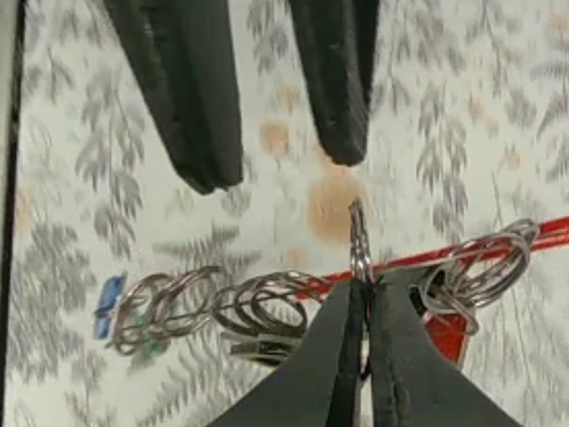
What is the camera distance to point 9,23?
0.454 metres

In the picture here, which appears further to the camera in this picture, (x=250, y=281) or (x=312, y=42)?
(x=250, y=281)

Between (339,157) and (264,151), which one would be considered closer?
(339,157)

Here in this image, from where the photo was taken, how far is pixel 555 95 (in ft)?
1.760

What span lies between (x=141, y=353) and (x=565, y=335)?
26.9 cm

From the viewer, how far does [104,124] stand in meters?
0.460

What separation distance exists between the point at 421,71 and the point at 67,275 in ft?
0.812

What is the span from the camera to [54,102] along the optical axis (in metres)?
0.455

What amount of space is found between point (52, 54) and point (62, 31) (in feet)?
0.048

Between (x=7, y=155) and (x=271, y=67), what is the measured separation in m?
0.156

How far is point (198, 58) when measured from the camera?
122 mm

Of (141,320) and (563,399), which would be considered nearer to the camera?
(141,320)

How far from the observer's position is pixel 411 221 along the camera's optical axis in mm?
498

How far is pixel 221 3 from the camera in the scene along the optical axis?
142 mm

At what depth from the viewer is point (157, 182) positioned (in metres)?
0.463

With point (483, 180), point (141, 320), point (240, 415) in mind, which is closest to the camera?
point (240, 415)

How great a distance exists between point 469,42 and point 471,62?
1.4cm

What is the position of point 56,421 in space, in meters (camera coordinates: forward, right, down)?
(0.435, -0.117, 0.108)

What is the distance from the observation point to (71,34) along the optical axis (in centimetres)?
46.2

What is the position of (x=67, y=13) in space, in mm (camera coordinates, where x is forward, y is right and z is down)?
(462, -120, -112)

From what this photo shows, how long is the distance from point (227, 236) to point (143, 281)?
0.177 ft

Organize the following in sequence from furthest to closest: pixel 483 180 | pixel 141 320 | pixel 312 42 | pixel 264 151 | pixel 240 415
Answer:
pixel 483 180, pixel 264 151, pixel 141 320, pixel 312 42, pixel 240 415

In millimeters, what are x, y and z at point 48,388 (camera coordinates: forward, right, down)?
(436, -121, 91)
